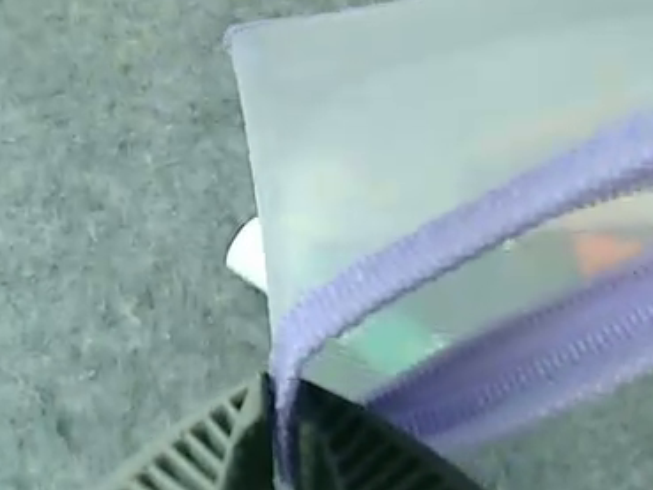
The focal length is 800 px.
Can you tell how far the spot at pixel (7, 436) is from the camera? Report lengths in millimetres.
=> 236 mm
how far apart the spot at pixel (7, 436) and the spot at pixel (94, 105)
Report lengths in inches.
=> 4.7 in
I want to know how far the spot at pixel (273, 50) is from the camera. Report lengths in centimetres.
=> 29.8 cm
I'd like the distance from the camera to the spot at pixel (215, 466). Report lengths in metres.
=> 0.107 m
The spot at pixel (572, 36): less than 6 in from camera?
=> no
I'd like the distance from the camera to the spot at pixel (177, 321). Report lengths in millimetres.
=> 254 mm
